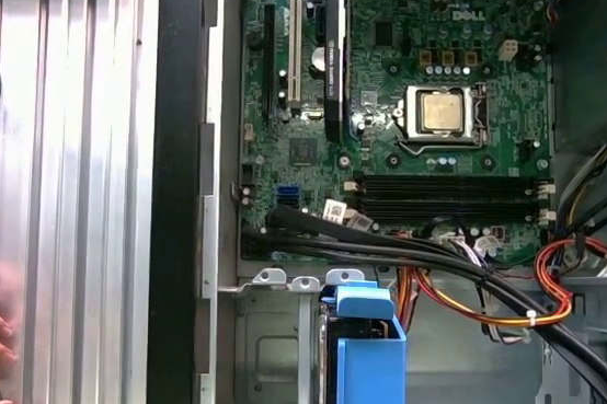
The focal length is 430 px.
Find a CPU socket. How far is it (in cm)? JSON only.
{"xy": [435, 116], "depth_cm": 33.7}
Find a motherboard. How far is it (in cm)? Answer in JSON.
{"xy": [396, 108], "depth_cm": 34.0}
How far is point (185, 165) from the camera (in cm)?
18.1
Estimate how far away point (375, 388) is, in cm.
12.2
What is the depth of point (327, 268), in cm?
34.2
